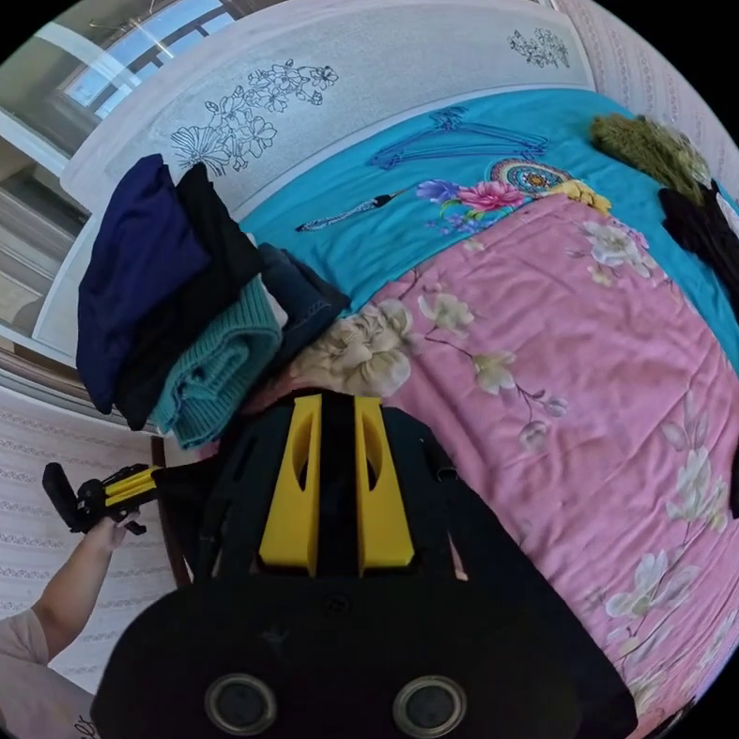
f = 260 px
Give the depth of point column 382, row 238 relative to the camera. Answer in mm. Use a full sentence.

Measured from the camera, point column 382, row 238 is 486 millimeters away.

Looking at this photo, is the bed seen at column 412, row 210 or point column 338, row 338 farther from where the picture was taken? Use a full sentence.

Of the bed seen at column 412, row 210 and point column 338, row 338, the camera is farther from the bed seen at column 412, row 210.

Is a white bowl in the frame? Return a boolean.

false

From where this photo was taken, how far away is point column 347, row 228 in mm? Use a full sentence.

Seen from the camera, point column 347, row 228 lies at a depth of 527 millimeters.

